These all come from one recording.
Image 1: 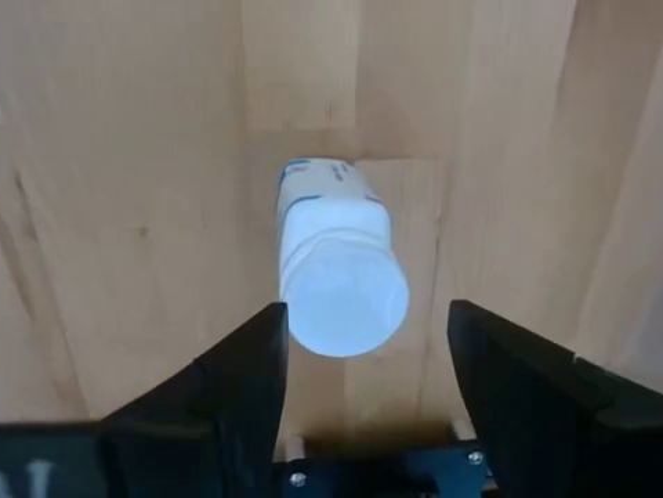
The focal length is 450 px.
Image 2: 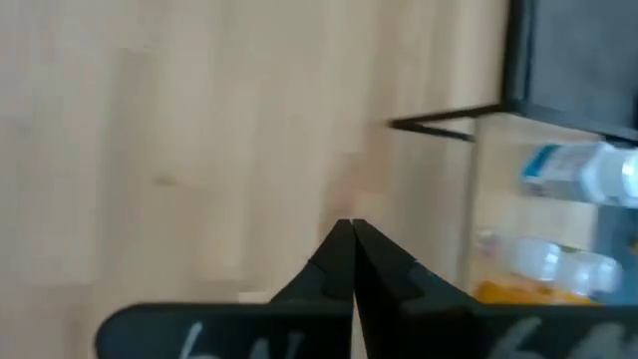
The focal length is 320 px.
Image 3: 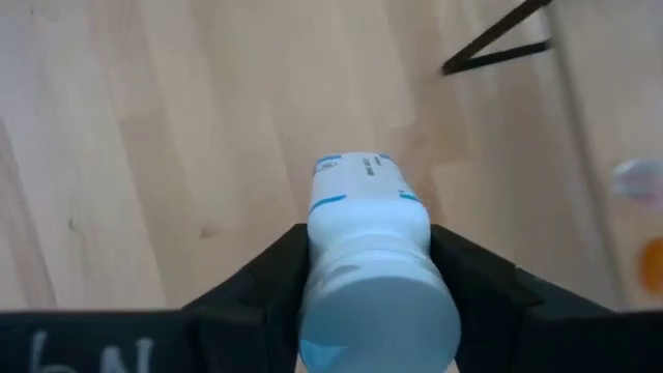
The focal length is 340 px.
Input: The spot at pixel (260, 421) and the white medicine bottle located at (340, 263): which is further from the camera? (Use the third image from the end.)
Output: The white medicine bottle located at (340, 263)
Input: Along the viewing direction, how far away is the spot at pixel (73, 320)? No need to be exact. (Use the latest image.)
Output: 3 centimetres
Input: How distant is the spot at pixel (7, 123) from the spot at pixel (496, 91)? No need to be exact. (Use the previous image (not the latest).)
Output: 60 centimetres
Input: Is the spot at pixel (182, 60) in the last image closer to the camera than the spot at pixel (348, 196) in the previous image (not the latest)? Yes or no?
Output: Yes
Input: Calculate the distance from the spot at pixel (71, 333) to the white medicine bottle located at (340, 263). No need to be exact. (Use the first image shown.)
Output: 17 centimetres
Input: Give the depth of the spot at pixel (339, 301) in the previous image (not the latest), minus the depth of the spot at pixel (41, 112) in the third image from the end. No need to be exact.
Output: -12 centimetres
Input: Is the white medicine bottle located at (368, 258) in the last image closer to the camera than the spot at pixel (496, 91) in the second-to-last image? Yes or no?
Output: Yes
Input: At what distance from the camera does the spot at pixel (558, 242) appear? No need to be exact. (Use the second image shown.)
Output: 35 centimetres
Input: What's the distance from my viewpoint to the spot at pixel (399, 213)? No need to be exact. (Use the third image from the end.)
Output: 22 centimetres
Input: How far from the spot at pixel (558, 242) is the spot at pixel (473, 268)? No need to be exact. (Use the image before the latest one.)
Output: 13 centimetres
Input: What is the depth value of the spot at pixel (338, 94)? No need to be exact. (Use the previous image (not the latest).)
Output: 40 centimetres
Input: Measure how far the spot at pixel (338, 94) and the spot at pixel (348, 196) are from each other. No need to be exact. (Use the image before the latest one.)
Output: 13 centimetres
